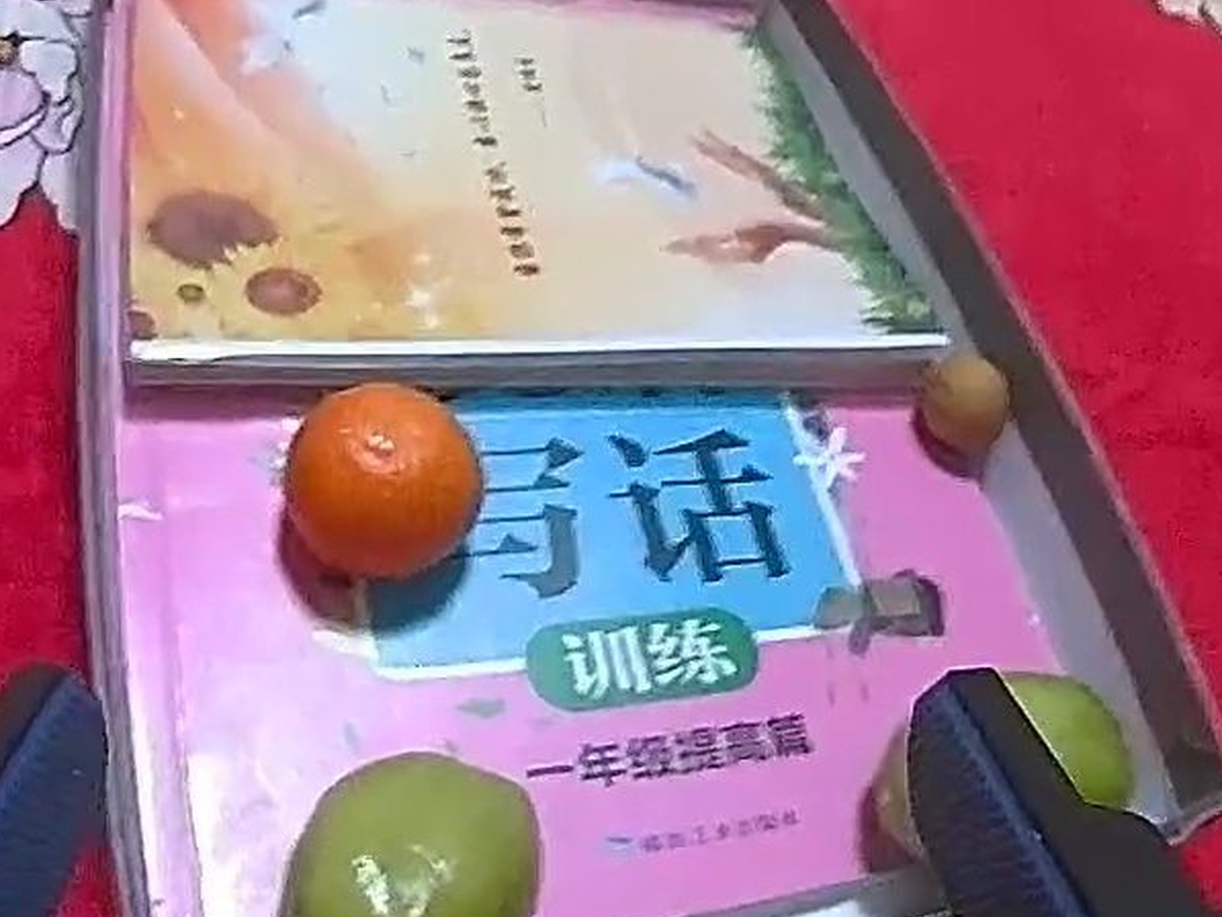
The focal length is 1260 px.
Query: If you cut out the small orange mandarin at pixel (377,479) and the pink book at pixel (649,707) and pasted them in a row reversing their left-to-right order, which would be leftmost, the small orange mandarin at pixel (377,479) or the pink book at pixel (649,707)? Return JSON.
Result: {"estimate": "the pink book"}
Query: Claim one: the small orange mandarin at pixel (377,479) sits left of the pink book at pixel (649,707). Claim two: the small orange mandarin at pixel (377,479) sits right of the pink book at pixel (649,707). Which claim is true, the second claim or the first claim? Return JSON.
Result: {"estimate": "the first claim"}
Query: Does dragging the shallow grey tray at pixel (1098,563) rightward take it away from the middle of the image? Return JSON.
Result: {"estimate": "yes"}
